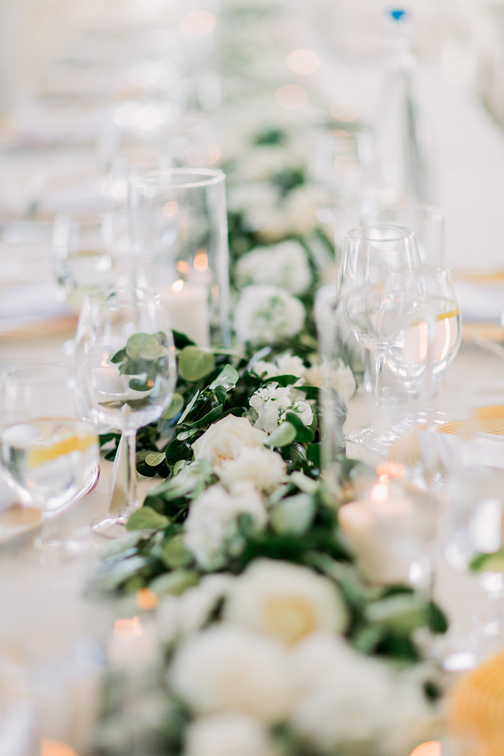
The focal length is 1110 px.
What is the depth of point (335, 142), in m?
1.686
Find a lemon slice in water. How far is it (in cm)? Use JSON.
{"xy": [60, 448], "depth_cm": 83.6}
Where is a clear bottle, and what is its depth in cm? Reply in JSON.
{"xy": [402, 124], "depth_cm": 173.0}
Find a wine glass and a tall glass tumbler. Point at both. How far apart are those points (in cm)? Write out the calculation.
Wine glass: at (125, 373), depth ≈ 89.2 cm
Tall glass tumbler: at (183, 248), depth ≈ 115.1 cm
Gap across the image ≈ 13.4 cm
Depth gap = 115.1 − 89.2 = 25.9 cm
Straight-line distance = √(gap across the image² + depth gap²) = √(13.4² + 25.9²) = 29.2 cm
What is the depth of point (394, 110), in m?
1.723
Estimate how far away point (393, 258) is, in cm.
95.1
